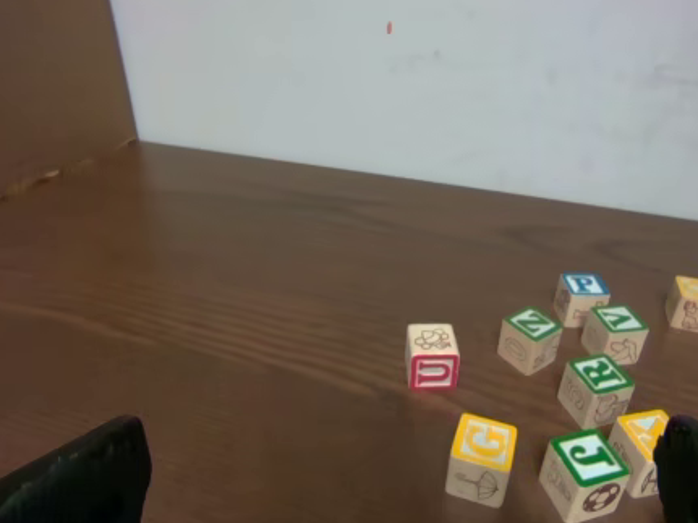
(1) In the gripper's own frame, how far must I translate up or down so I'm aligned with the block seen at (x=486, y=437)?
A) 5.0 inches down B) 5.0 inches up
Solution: A) 5.0 inches down
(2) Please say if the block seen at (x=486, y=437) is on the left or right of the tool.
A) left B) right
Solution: B) right
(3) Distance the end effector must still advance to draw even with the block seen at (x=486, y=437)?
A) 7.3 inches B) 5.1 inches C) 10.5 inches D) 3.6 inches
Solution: B) 5.1 inches
